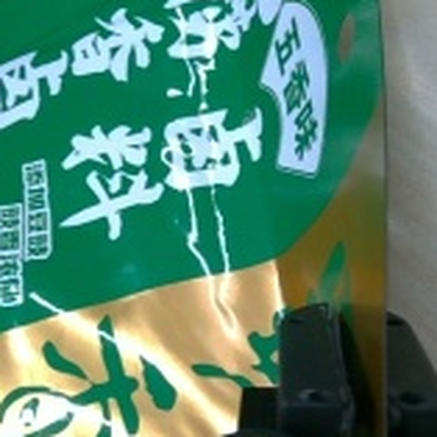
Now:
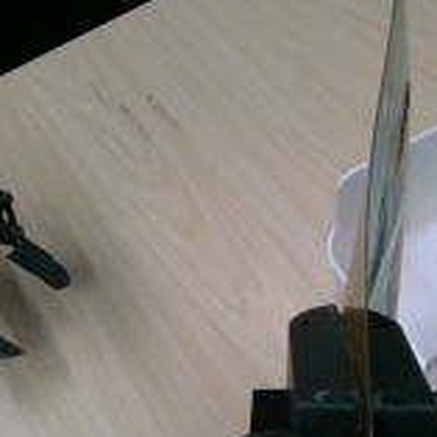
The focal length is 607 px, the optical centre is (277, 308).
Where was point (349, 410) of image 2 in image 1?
on the gripper
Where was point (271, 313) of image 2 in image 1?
out of view
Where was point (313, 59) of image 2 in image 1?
out of view
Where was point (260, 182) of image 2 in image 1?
out of view
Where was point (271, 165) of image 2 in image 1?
out of view
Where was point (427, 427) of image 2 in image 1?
on the gripper
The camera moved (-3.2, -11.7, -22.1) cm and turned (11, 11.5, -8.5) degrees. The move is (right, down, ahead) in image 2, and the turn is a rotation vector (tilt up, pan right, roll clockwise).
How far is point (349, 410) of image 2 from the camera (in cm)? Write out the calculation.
Same point in image 1: it moves with the camera, so can't triangulate
Depth ≈ 7.7 cm
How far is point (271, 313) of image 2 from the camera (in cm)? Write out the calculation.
Same point in image 1: out of view, so can't triangulate
Depth ≈ 41.8 cm
